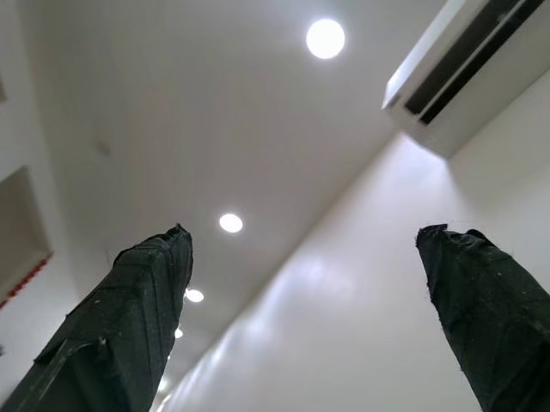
How do point (118, 315) and point (171, 268) compare, which is closer to the camera?
point (118, 315)
Camera distance of point (154, 270) in meters?
0.076
Find the distance between point (131, 295) and the camera. Give it in meters.
0.068
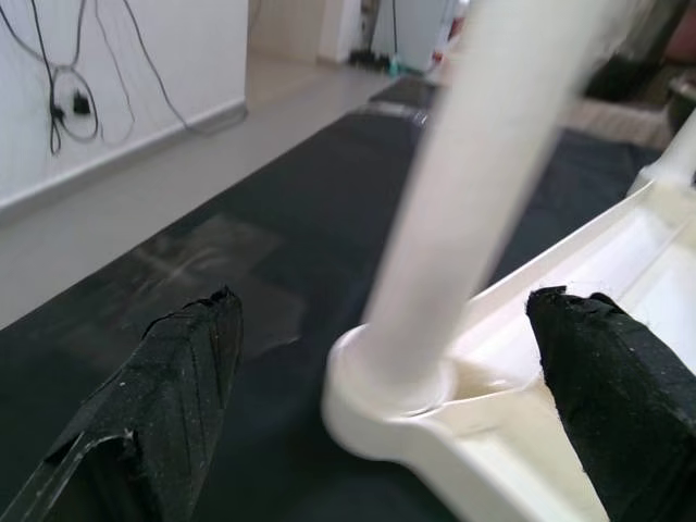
How do point (622, 189) and point (281, 309) compare, which is closer to the camera?
point (281, 309)
Camera distance of point (70, 126) in meters?
1.338
Find the distance between point (256, 252) and the camera. Give it in meters.
0.281
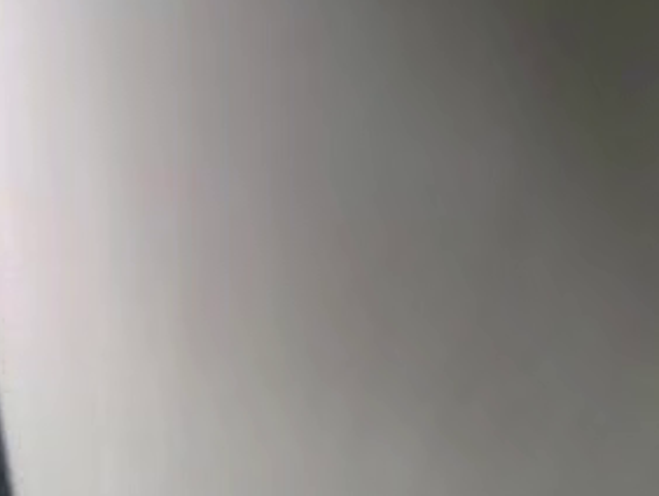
Camera distance of point (75, 134) in meters?
0.046
Find the distance between point (447, 111) and the camera. Give it in meters.
0.044
